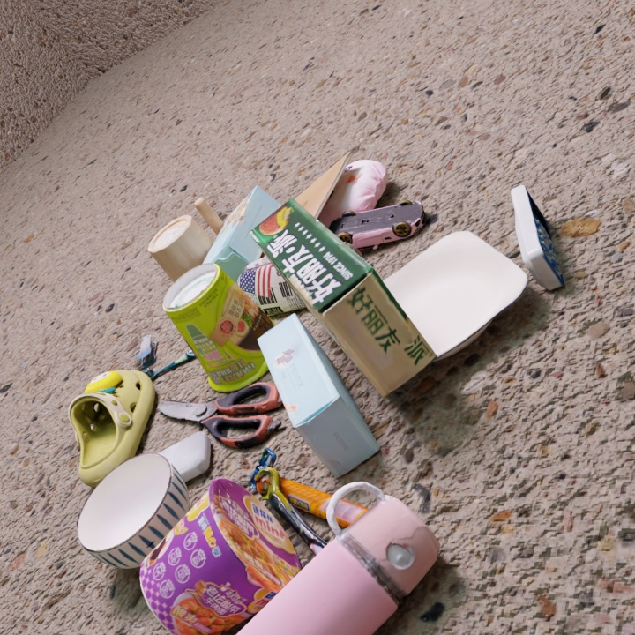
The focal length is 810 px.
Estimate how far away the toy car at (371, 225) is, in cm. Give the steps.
Endpoints: (333, 232), (425, 212)
Physical span ~ 11.4 cm
Span in the image = sqrt((425 - 333)**2 + (232 - 212)**2) = 94 px
Distance = focal length * physical span / span in the image = 810 * 11.4 / 94 = 98.2 cm
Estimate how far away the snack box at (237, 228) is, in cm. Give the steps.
Endpoints: (265, 191), (224, 272)
Physical span ~ 12.6 cm
Span in the image = sqrt((265 - 224)**2 + (272 - 191)**2) = 91 px
Distance = focal length * physical span / span in the image = 810 * 12.6 / 91 = 112.2 cm
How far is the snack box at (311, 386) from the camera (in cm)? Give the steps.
Endpoints: (271, 328), (354, 468)
Physical span ~ 15.6 cm
Span in the image = sqrt((354 - 271)**2 + (468 - 328)**2) = 163 px
Distance = focal length * physical span / span in the image = 810 * 15.6 / 163 = 77.5 cm
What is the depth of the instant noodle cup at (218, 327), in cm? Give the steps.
Endpoints: (191, 269), (259, 380)
Physical span ~ 15.2 cm
Span in the image = sqrt((259 - 191)**2 + (380 - 269)**2) = 130 px
Distance = focal length * physical span / span in the image = 810 * 15.2 / 130 = 94.7 cm
